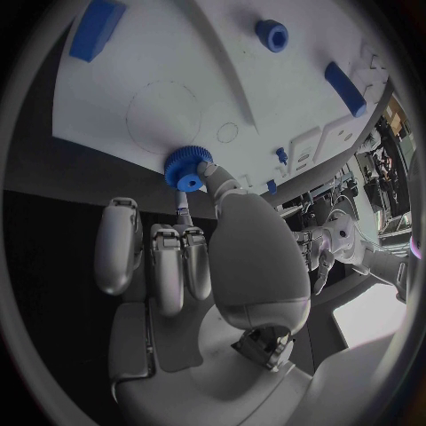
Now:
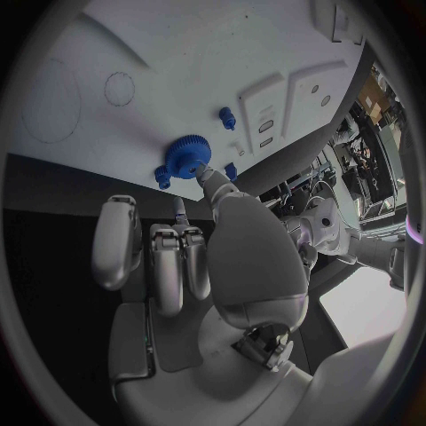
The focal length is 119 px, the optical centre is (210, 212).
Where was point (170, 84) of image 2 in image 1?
[256, 134]
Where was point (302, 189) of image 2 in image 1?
[324, 198]
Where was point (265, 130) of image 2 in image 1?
[302, 159]
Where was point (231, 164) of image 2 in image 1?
[272, 181]
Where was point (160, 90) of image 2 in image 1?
[249, 137]
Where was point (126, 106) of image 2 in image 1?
[225, 142]
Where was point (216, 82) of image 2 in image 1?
[281, 134]
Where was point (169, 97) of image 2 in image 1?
[252, 141]
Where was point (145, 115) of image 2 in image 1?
[234, 149]
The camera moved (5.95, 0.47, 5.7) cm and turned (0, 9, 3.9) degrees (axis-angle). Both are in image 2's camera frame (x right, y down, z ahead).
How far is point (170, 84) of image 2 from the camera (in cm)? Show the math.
In image 1: (256, 134)
Lens distortion: too large to triangulate
Estimated depth ≈ 6.8 cm
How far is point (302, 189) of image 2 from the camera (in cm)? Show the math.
In image 1: (324, 198)
Lens distortion: too large to triangulate
Estimated depth ≈ 121.2 cm
